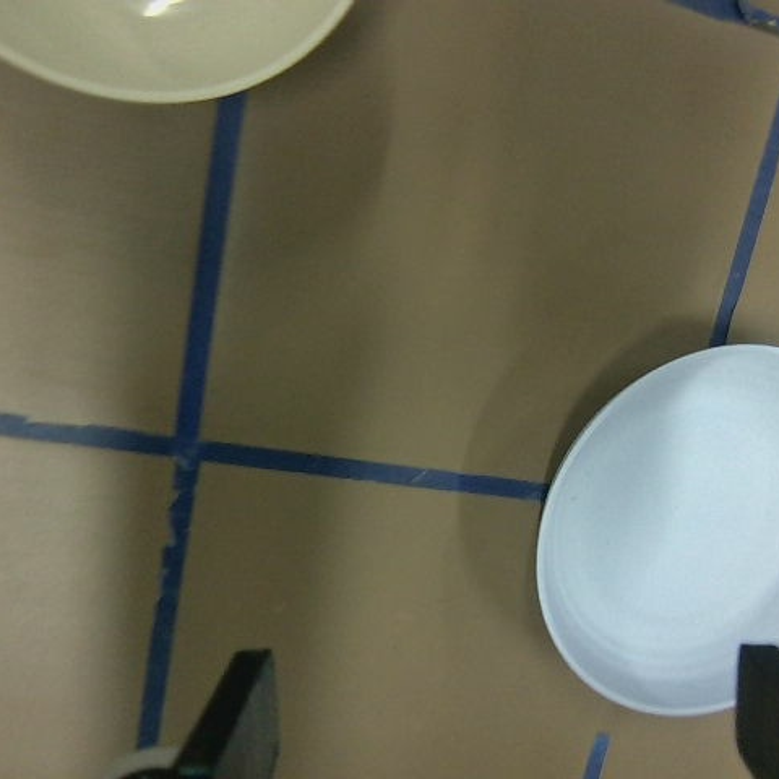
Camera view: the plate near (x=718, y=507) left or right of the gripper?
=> Right.
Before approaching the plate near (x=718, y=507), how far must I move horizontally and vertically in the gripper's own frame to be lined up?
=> 13.5 cm to the right / 3.3 cm down.
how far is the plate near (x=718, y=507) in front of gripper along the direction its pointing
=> Approx. 24.8 cm.
